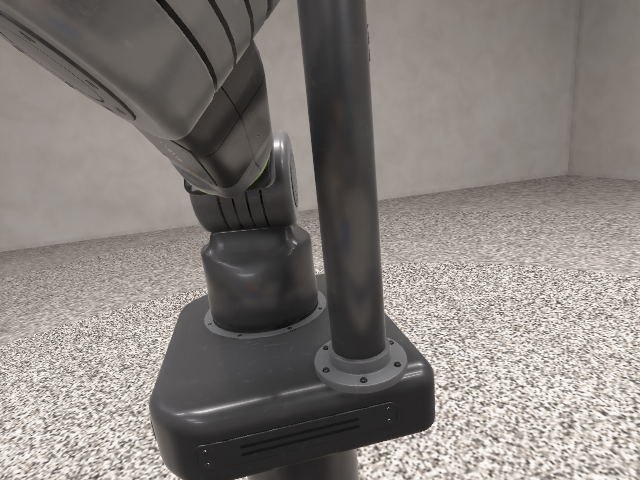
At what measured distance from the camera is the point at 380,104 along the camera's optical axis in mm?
5670

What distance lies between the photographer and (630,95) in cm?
539.6

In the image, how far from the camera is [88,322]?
2575 millimetres

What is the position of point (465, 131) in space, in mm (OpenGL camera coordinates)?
(2337, 1743, -6054)

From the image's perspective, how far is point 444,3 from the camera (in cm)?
551.3

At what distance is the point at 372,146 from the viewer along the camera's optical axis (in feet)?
0.99

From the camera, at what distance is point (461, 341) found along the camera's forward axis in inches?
74.80

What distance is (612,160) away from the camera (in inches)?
228.36

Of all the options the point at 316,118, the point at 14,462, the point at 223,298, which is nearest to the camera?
the point at 316,118

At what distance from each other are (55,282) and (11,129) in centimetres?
262.7

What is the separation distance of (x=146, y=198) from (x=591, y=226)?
17.445 feet

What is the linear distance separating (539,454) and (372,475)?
54.7 centimetres

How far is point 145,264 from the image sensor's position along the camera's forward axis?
380.4 cm

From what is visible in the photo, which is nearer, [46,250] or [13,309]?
[13,309]

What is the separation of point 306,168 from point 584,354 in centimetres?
449.8

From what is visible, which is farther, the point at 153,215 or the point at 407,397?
the point at 153,215

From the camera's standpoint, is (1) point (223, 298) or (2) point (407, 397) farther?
(1) point (223, 298)

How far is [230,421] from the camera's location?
0.32 m

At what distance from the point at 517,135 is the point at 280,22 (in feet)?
13.67

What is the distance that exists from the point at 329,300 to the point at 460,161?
6.39 meters

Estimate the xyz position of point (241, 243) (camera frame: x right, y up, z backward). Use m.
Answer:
(-0.092, -0.004, -0.444)

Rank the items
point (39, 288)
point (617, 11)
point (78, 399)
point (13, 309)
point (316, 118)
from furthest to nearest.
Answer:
point (617, 11) > point (39, 288) > point (13, 309) > point (78, 399) > point (316, 118)

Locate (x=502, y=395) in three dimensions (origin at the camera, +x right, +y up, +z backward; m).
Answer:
(0.726, -0.619, -1.501)
